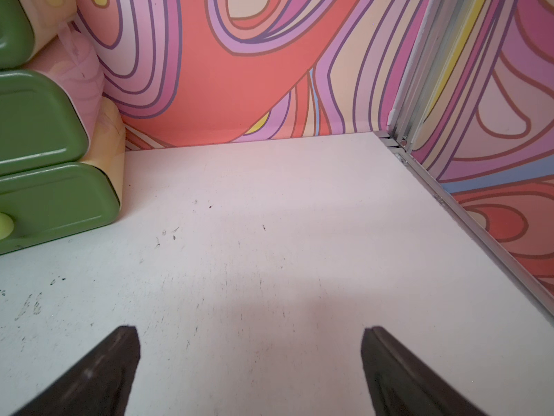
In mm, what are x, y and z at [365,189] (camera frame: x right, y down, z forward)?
(112, -22, 310)

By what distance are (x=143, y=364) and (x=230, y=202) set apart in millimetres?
168

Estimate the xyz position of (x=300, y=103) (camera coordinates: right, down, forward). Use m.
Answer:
(0.039, -0.167, 0.405)

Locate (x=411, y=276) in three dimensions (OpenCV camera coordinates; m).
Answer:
(0.120, 0.058, 0.222)

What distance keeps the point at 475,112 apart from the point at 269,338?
1.140ft

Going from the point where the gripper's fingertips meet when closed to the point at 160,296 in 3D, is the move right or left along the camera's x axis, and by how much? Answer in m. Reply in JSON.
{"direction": "left", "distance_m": 0.094}

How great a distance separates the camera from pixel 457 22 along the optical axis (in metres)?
0.32

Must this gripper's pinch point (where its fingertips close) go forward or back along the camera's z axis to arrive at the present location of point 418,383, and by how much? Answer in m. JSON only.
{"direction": "back", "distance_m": 0.025}

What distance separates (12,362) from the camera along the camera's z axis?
0.15 m

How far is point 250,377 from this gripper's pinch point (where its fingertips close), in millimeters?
86

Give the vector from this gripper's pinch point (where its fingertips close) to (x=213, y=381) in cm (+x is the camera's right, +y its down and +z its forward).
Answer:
(-3.6, 5.9, 6.0)

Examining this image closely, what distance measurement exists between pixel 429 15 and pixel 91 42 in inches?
18.77

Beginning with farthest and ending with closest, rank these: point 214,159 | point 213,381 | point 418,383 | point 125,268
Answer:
1. point 214,159
2. point 125,268
3. point 213,381
4. point 418,383

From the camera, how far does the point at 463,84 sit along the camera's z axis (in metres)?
0.32

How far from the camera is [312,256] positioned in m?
0.23

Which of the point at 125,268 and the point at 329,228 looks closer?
the point at 125,268

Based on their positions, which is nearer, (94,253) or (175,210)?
(94,253)

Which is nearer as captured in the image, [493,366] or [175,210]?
[493,366]

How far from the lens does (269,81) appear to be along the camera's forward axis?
379mm

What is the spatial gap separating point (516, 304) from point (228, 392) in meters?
0.24

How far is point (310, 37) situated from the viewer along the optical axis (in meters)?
0.36

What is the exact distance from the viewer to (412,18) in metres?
0.36

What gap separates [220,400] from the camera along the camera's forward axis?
0.15m

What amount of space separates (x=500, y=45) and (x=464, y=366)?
30.7 centimetres

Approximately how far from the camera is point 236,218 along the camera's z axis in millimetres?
261

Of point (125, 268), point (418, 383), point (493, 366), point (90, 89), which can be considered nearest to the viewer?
point (418, 383)

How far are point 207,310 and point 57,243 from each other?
0.597ft
